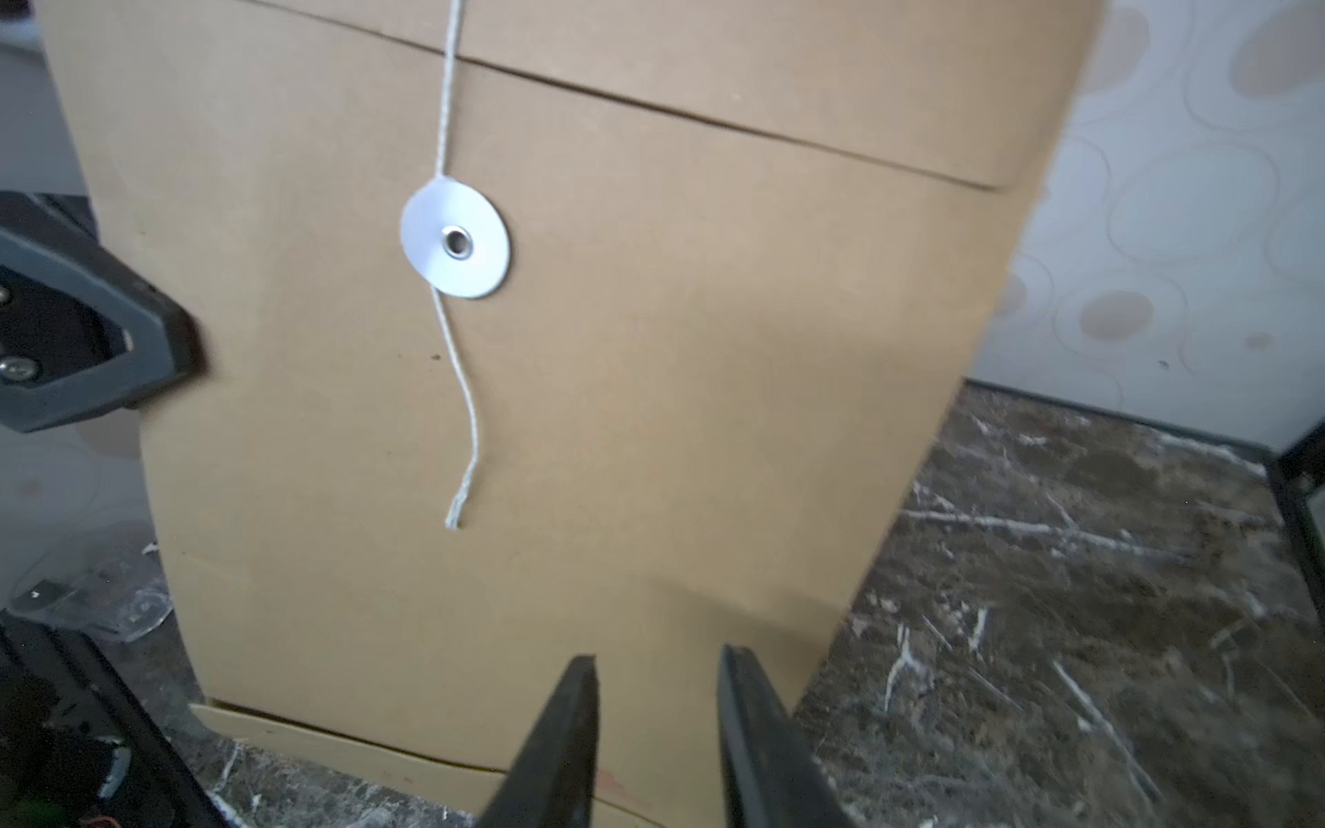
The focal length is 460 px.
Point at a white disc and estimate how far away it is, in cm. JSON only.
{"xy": [453, 228], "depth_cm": 10.6}
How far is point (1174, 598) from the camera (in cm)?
40.1
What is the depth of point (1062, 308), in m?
0.526
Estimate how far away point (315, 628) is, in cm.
17.3
